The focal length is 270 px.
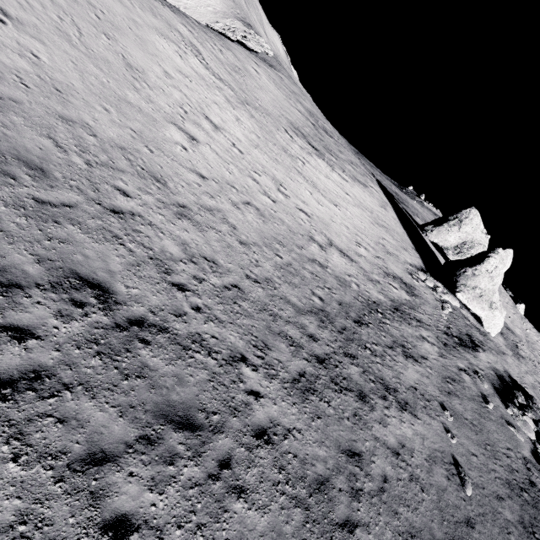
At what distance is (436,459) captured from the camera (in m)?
10.9

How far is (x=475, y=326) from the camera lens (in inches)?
921

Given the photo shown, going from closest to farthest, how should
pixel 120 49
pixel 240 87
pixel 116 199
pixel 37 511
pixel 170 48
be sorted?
pixel 37 511 → pixel 116 199 → pixel 120 49 → pixel 170 48 → pixel 240 87

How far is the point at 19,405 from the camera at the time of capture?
15.9 feet

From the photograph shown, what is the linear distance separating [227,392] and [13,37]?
47.8ft

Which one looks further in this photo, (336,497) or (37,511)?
(336,497)

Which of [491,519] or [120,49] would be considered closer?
[491,519]

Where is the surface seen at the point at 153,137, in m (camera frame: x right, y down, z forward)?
(-5.38, -6.12, 12.52)

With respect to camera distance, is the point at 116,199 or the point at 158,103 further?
the point at 158,103

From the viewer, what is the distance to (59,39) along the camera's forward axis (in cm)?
1139

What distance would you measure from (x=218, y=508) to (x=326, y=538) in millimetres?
3129

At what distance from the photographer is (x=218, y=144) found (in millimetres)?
15922

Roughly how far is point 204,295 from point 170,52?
1723cm

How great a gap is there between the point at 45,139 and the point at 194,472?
10.6 m

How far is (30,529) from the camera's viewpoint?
4098 mm

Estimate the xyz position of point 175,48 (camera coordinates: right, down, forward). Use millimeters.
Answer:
(-6294, -14817, 18062)

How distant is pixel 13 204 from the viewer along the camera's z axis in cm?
691

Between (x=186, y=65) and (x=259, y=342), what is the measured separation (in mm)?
18900

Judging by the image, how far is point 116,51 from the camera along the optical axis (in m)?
13.8

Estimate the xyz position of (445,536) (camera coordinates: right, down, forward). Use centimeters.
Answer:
(568, 864, 877)

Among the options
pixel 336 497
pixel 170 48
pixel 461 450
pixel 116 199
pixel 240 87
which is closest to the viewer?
pixel 336 497

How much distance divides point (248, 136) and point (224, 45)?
13.3 meters

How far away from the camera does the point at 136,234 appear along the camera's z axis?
903 cm
